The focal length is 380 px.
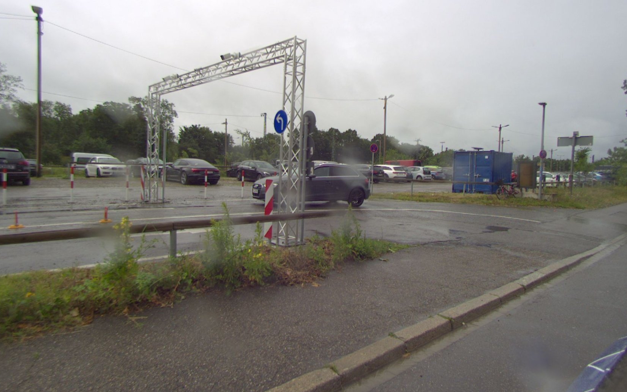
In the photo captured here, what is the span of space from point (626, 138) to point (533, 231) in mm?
57864

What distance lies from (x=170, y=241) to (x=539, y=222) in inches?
431

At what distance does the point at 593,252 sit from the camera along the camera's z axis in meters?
8.04

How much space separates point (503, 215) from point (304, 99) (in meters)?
9.42

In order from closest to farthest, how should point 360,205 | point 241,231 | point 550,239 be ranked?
point 241,231 → point 550,239 → point 360,205

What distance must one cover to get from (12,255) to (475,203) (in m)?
17.1

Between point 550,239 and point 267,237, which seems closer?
point 267,237

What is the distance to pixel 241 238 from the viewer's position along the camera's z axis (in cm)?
695

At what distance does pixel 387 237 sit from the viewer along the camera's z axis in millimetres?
8040

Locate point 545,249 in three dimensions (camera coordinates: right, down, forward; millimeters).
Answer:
(4676, 1019, 7845)

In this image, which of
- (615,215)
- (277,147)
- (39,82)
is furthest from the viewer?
(277,147)

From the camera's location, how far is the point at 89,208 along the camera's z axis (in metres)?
9.99

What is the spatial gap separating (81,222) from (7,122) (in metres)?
93.0

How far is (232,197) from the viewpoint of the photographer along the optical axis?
47.8ft

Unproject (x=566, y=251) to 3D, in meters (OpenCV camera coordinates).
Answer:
(5.05, 1.05, 7.78)

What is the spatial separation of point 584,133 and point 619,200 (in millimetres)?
4379

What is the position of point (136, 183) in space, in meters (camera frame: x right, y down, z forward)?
(-9.67, -0.66, 20.07)

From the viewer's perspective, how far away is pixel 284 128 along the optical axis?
6.65 meters

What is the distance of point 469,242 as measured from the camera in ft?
26.4

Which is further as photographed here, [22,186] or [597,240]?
[22,186]

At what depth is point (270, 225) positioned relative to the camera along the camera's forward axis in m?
6.67

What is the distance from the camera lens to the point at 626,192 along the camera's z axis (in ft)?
83.8

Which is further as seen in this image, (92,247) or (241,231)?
(241,231)
